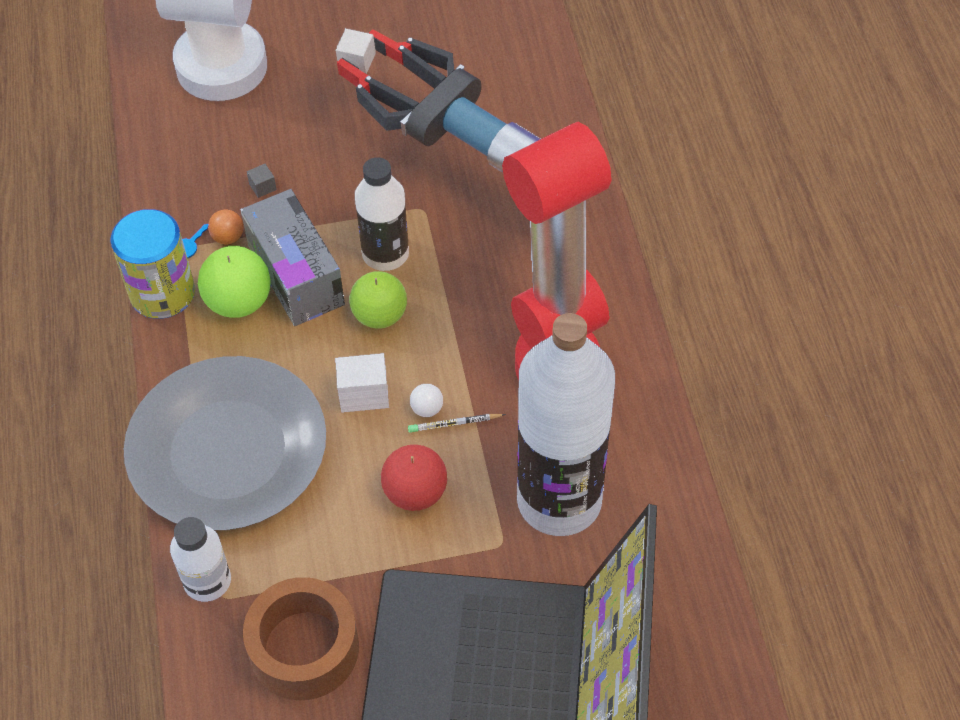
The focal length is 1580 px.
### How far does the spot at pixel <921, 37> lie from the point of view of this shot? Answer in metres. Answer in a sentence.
That's 3.24 m.

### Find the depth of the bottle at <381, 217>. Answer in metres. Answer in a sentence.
I'd estimate 1.72 m.

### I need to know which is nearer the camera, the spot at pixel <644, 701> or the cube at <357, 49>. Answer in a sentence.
The spot at pixel <644, 701> is nearer.

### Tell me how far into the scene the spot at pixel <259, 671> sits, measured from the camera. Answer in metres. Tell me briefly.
Somewhere near 1.49 m.

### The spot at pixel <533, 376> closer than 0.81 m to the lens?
No.

